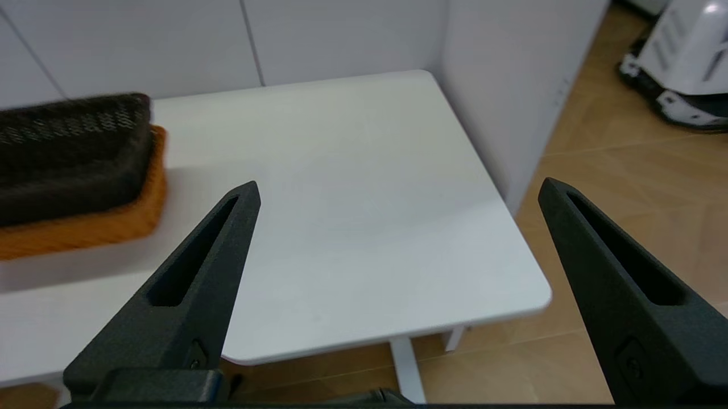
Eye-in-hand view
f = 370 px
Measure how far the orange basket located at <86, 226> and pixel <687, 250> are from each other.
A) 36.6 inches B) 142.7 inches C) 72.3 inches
C
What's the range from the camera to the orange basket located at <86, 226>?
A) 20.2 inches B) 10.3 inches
A
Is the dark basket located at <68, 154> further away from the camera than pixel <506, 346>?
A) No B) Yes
A
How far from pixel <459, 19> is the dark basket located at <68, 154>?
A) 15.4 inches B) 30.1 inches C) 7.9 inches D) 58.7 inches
B
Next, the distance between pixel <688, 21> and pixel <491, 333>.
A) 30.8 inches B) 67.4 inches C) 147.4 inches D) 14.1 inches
B
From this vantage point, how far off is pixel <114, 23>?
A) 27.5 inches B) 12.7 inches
A
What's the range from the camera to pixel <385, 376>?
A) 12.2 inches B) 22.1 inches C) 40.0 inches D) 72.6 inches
C
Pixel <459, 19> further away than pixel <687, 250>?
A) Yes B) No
B
